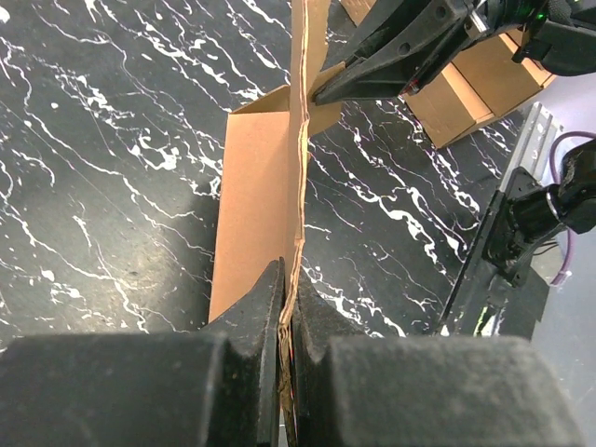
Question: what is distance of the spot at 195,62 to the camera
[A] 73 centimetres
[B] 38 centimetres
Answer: B

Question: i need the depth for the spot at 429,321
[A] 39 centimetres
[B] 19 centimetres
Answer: A

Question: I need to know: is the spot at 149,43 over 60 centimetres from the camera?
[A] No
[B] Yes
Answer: A

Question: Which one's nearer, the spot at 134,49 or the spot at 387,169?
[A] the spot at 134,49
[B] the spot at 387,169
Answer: A

